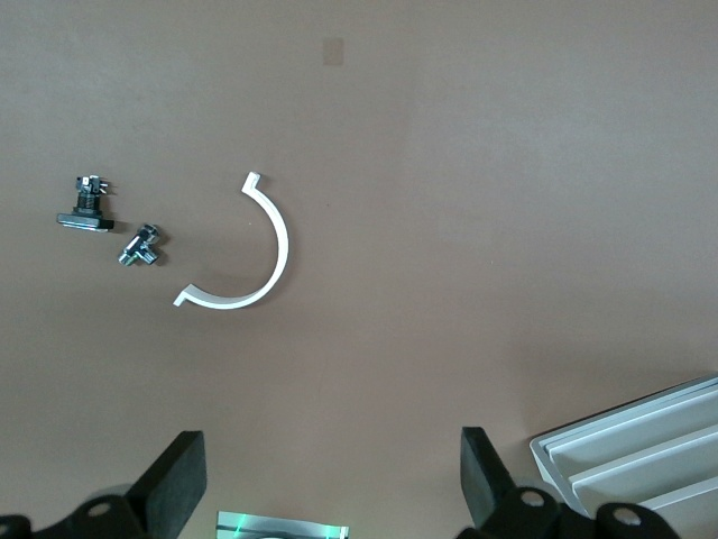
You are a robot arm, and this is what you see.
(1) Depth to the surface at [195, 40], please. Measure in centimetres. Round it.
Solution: 49 cm
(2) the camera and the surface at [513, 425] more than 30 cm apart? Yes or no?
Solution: yes
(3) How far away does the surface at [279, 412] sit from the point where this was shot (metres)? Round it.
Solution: 0.60 m
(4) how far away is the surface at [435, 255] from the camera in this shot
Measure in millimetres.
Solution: 549 mm
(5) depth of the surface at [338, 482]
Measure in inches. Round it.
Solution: 25 in
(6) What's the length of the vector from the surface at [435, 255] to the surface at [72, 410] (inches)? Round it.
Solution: 21 in
